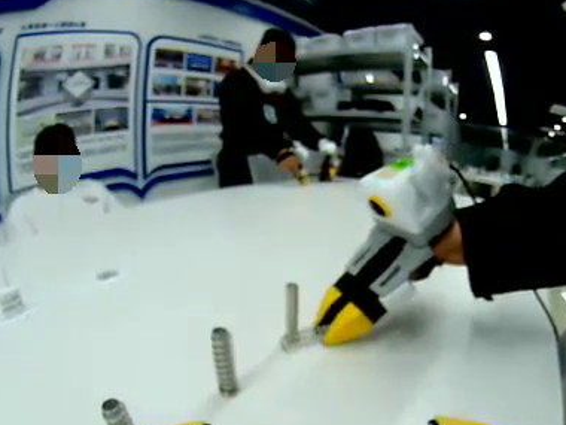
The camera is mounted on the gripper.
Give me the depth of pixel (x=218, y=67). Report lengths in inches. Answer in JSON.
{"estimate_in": 99.3}
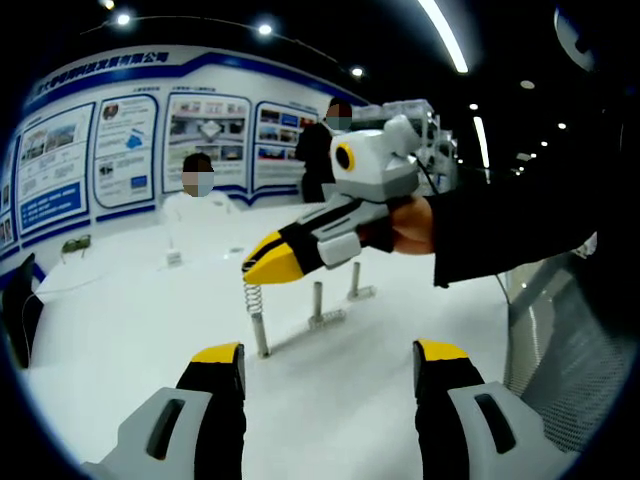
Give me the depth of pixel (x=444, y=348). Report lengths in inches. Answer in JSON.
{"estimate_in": 3.4}
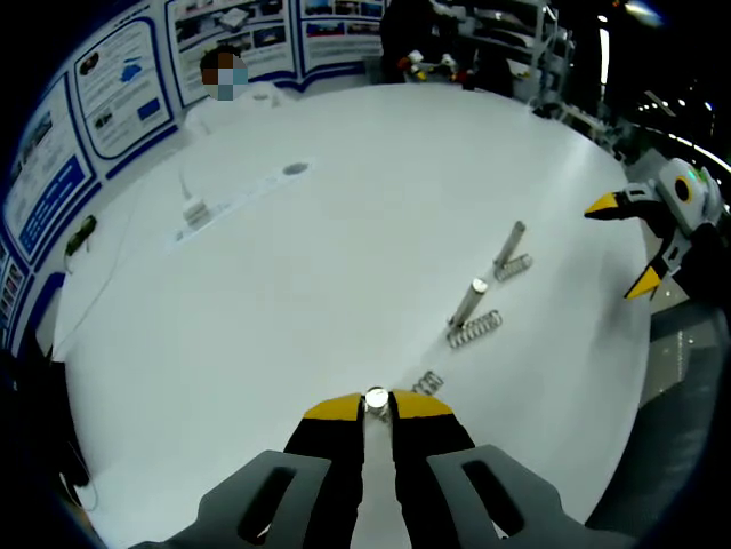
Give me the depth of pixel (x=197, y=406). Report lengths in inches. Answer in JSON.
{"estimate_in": 5.8}
